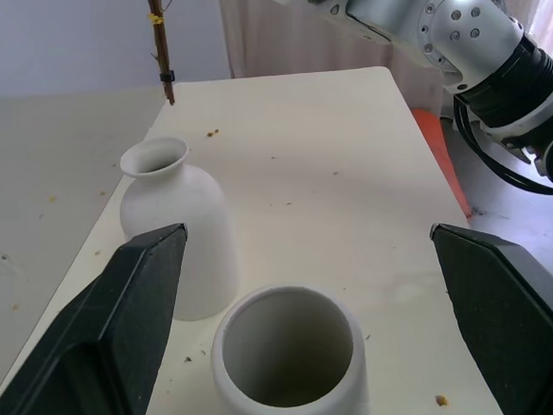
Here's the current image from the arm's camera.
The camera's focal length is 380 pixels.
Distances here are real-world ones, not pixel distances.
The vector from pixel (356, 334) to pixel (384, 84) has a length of 0.563 m.
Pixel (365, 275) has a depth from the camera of 0.334 m.
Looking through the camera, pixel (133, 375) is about 0.067 m away.
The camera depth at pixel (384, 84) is 0.633 m.
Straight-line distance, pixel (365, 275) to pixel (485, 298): 0.260 m.
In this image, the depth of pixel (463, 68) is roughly 0.248 m.
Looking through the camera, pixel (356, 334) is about 0.158 m away.
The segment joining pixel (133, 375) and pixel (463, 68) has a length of 0.266 m.
